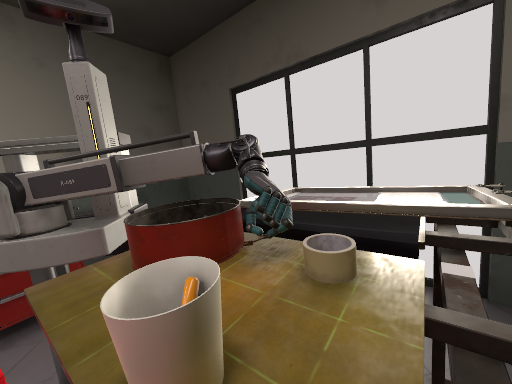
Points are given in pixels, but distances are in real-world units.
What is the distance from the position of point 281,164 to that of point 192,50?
1910 millimetres

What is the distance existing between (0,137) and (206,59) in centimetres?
212.9

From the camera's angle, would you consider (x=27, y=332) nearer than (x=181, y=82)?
Yes

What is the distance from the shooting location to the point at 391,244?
455 millimetres

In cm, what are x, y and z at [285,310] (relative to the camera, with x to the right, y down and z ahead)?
(3.7, 14.9, 27.7)

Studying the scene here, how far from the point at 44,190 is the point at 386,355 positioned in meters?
0.822

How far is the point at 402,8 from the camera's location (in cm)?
153.6

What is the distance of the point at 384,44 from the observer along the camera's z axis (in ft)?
5.564

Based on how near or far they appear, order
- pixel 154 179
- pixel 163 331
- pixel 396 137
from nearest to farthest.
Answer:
pixel 163 331 → pixel 154 179 → pixel 396 137

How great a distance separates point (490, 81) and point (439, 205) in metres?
1.564

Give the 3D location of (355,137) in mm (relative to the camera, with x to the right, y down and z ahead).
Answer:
(874, -479, 1936)

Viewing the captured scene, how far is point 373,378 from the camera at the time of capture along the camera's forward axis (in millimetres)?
185

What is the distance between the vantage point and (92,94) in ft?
2.338

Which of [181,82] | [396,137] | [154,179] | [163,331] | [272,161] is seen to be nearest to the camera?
[163,331]

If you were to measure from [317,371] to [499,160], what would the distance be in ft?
6.339

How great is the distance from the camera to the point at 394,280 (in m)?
0.315

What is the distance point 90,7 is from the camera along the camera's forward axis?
2.239 feet

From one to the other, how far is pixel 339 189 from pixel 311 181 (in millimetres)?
1263

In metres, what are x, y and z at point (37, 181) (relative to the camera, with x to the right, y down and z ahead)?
(-0.598, -0.029, 0.603)

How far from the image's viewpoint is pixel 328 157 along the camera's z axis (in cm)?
211.0

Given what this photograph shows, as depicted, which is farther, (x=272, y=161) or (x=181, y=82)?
(x=181, y=82)

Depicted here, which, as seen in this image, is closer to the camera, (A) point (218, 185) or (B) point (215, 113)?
(B) point (215, 113)

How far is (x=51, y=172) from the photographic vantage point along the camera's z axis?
593 mm
